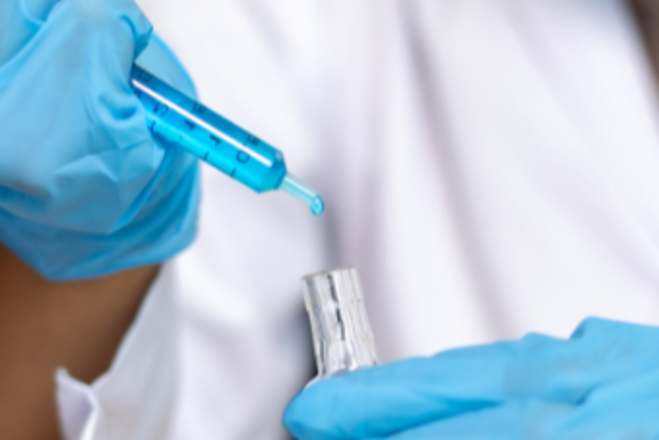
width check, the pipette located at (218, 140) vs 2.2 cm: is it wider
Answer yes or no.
no
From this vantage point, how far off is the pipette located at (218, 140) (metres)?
approx. 0.48 m
